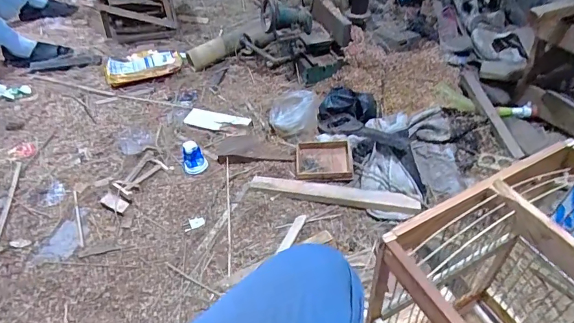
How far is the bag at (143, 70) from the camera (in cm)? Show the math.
Endpoints: (104, 74), (182, 59)
Actual size ≈ 31.2 cm
Apparent size = √((182 - 104)² + (74 - 59)²) = 79 px
Focal length ≈ 400 px
Distance from the camera = focal length · actual size / apparent size = 400 · 31.2 / 79 = 158.0 cm
